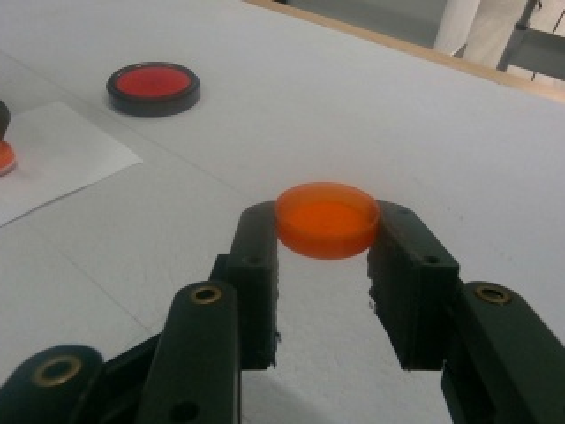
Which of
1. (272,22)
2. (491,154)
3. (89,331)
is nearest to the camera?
(89,331)

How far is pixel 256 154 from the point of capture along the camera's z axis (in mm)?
258

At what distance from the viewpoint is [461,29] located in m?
1.713

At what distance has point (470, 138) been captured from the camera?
11.53 inches

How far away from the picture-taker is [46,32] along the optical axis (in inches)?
15.01

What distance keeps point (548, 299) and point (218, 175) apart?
0.191 m

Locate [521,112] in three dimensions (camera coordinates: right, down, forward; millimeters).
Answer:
(210, -88, 331)

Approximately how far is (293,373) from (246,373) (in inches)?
0.74

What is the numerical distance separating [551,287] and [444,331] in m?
0.160

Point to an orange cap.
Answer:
(327, 218)

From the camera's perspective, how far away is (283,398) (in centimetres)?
14.4

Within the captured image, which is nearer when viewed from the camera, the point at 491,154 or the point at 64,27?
the point at 491,154

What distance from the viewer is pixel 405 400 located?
0.479ft

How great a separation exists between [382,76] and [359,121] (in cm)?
9.3

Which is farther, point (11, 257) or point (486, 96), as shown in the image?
point (486, 96)

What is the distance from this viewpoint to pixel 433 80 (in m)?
0.365

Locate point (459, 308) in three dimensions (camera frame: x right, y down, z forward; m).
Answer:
(0.032, 0.017, 0.068)

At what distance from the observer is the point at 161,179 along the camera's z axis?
232mm
